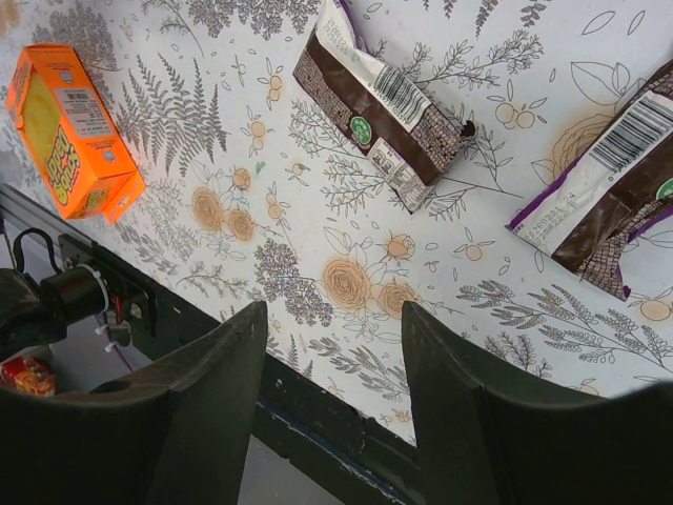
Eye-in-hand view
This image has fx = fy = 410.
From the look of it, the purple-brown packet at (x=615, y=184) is 6.6 in from the camera.
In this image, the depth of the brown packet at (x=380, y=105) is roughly 8.6 in.
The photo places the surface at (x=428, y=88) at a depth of 8.7 in.
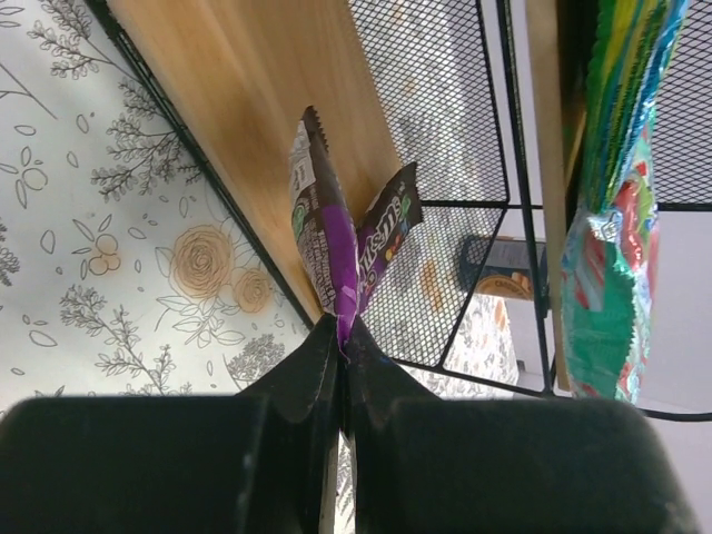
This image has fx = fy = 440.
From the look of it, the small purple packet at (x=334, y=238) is 5.1 in from the camera.
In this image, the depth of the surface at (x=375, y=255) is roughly 12.2 in.
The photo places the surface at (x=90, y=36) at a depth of 6.8 in.
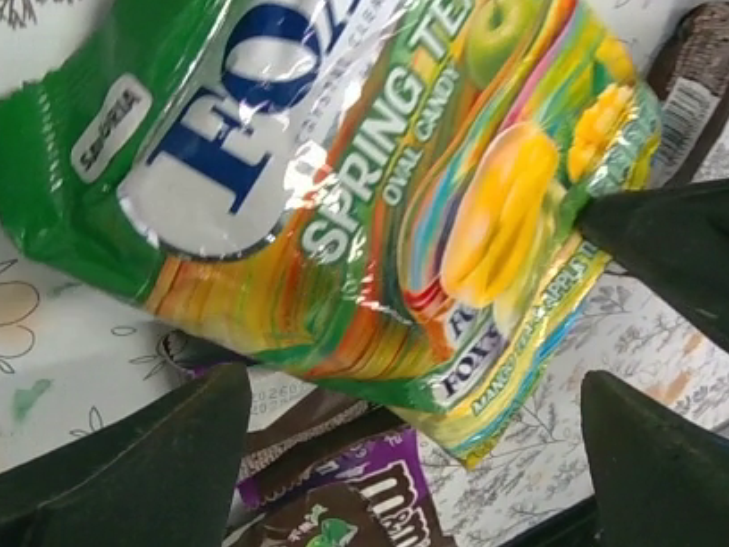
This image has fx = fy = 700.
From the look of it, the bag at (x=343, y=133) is 5.6 in from the camera.
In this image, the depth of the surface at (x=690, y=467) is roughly 3.4 in.
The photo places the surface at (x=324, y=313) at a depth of 6.0 in.
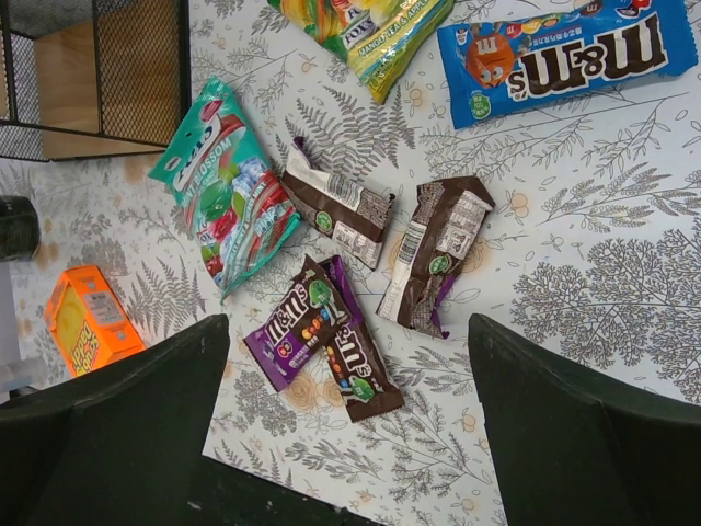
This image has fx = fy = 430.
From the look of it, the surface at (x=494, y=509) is 12.7 in from the camera.
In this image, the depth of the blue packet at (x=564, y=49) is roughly 9.4 in.
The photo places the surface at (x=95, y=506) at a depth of 2.9 in.
